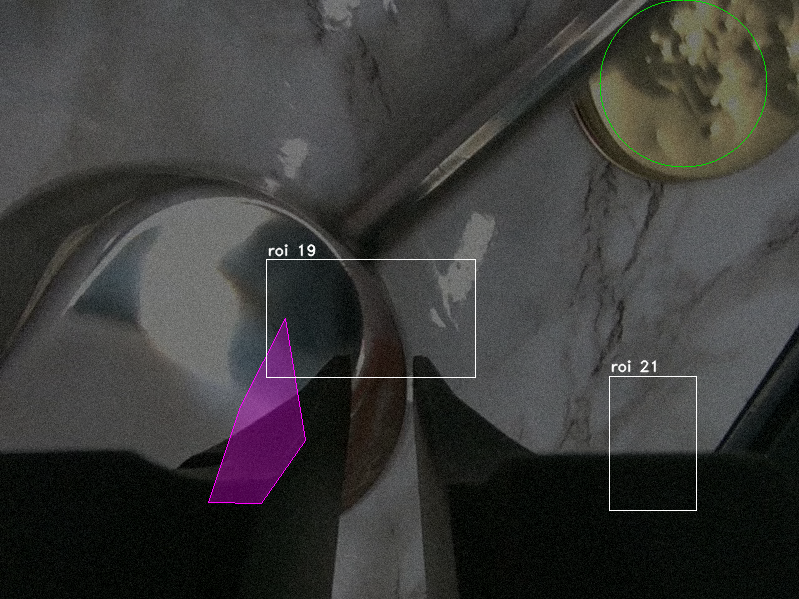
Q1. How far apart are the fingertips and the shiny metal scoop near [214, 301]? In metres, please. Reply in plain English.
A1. Approximately 0.060 m.

